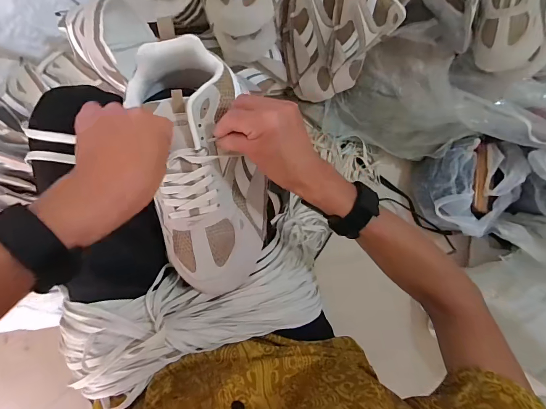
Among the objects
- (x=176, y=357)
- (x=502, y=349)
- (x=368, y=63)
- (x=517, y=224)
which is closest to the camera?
(x=502, y=349)

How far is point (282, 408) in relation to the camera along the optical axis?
0.318 meters

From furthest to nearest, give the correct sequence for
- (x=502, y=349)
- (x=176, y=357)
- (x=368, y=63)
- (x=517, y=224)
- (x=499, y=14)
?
(x=517, y=224), (x=368, y=63), (x=499, y=14), (x=176, y=357), (x=502, y=349)

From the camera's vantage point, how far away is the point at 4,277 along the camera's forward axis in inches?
6.77

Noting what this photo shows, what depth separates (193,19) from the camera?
25.12 inches

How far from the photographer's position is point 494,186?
718 mm

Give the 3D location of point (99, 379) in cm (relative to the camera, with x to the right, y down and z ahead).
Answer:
(-18.2, 18.4, 34.0)

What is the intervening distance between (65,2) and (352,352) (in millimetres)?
783

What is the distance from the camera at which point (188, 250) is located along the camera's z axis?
1.126ft

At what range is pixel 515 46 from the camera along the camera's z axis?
557 mm

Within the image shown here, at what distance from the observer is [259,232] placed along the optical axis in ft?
1.212

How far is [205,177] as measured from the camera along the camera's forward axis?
1.098 feet

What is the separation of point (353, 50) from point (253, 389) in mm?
557

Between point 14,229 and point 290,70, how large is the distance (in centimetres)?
57.9

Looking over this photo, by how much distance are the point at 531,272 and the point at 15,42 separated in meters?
1.087

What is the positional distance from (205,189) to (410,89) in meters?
0.514

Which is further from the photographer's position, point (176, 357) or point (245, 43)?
point (245, 43)

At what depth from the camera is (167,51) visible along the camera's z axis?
1.085 ft

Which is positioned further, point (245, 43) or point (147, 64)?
point (245, 43)

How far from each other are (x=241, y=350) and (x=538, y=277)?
655 millimetres

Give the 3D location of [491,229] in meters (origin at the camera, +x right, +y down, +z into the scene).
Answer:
(0.509, 0.057, 0.756)

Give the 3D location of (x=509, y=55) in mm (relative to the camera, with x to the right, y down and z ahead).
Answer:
(416, -264, 571)

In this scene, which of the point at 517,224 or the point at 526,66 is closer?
the point at 526,66
